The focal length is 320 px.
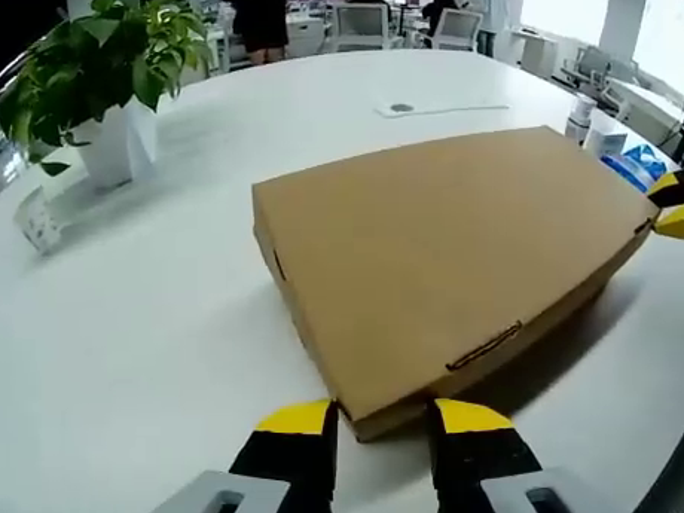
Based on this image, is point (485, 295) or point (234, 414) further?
point (234, 414)

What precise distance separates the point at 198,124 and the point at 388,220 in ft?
1.774

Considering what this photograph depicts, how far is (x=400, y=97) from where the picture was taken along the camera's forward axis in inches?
21.66

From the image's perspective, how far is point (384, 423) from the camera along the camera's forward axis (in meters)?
0.113

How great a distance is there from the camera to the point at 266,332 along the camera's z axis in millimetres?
228

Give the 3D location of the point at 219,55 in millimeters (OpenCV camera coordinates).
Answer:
(-1298, -1981, 2513)

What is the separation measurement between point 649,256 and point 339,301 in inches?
15.33

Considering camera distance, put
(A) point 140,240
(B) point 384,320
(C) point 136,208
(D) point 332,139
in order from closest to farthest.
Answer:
(B) point 384,320 → (A) point 140,240 → (C) point 136,208 → (D) point 332,139

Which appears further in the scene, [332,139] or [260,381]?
[332,139]

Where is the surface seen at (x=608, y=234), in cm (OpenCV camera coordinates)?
(17.2, -1.6, 15.0)

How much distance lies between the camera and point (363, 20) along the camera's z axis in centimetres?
202.3

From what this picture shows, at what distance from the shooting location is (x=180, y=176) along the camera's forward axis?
400mm

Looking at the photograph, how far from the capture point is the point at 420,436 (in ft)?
0.552

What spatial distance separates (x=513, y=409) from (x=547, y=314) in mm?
90

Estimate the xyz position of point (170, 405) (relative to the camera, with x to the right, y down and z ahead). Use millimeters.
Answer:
(-131, 106, 189)

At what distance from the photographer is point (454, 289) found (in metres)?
0.131

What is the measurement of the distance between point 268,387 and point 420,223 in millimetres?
146

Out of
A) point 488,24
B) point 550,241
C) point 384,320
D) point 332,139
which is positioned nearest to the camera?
point 384,320

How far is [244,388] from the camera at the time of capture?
0.650ft

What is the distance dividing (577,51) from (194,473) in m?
5.723

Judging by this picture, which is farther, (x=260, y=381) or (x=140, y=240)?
(x=140, y=240)

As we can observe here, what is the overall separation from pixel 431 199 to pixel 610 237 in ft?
0.408

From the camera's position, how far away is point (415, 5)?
9.476ft
